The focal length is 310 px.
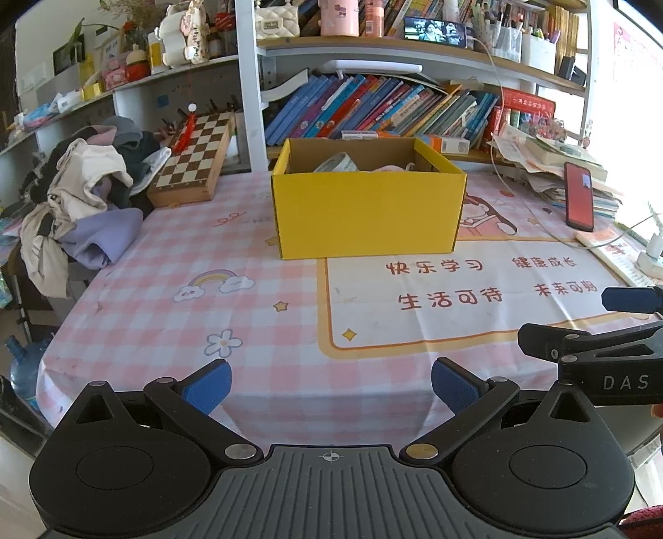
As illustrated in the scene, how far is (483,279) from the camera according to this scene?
0.373 metres

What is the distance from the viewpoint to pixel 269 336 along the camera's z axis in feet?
1.010

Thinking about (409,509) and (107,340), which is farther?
(107,340)

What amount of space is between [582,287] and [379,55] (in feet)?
2.550

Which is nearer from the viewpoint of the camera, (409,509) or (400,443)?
(409,509)

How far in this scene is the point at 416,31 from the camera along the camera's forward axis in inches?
20.84

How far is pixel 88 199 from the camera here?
0.434 meters

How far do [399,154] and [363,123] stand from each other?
0.280 metres

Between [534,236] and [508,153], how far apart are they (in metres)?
0.281

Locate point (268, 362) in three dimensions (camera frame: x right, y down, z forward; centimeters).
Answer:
(-6.0, 7.2, 28.2)

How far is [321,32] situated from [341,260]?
0.557m

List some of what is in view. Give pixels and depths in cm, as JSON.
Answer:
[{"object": "yellow cardboard box", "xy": [367, 216], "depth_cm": 37.4}, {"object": "chessboard", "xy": [194, 155], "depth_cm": 59.4}, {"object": "pink checked tablecloth", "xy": [216, 257], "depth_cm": 42.1}]

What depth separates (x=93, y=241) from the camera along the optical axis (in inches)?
15.38

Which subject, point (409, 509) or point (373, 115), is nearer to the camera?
point (409, 509)

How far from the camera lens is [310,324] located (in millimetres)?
319

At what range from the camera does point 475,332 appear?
0.303 metres

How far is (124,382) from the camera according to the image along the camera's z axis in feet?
0.833

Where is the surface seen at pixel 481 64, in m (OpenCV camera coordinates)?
(0.418, -0.624, 0.630)
